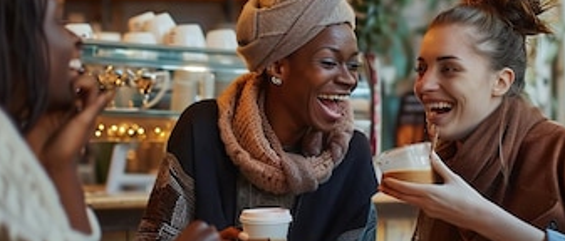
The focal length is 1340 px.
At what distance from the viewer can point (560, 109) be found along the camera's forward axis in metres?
7.83

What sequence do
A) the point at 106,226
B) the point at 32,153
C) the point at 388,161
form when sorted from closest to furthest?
the point at 32,153
the point at 388,161
the point at 106,226

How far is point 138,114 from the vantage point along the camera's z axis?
4721mm

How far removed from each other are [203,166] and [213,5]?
18.8 ft

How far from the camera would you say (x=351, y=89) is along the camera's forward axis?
3.43 metres

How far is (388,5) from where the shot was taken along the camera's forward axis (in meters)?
8.11

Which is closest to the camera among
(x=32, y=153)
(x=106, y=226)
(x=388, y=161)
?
(x=32, y=153)

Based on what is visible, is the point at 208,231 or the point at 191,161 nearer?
the point at 208,231

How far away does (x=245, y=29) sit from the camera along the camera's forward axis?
342 centimetres

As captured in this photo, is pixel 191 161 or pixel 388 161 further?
pixel 191 161

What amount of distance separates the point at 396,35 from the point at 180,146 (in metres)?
4.81

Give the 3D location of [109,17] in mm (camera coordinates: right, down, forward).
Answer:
(-1123, -672, 8768)

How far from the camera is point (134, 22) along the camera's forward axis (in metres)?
5.04

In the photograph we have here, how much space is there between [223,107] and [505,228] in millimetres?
965

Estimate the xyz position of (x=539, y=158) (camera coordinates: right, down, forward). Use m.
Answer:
(0.58, 0.09, 3.00)

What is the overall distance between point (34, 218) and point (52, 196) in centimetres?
6

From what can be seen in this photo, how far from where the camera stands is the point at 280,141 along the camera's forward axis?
11.1 feet

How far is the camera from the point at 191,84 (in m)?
4.76

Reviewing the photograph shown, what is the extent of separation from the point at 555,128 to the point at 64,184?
132 centimetres

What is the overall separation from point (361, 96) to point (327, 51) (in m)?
1.59

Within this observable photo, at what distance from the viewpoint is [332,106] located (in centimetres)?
339

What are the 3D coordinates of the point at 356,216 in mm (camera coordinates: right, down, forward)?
(187, 244, 3387)
